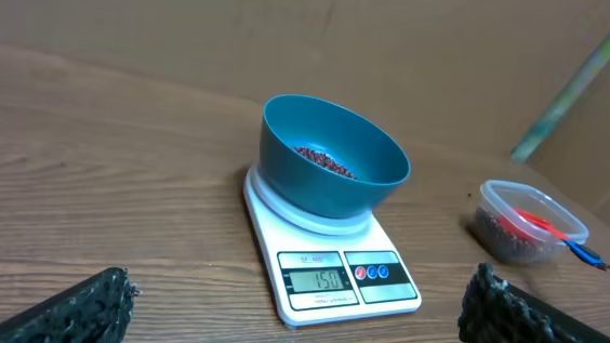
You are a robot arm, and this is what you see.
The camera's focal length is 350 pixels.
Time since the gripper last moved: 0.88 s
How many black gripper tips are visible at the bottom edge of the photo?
There are two black gripper tips.
How far is the scale at (329, 282) located from the bowl at (329, 171)?
Roughly 10.1 cm.
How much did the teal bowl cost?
Can't tell from the photo.
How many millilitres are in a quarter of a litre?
250 millilitres
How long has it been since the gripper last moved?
0.88 seconds
Between the spot at (549, 278) and the scale at (329, 282), which is further from where the shot was taken?
The spot at (549, 278) is further away.
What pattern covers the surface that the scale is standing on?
Woodgrain
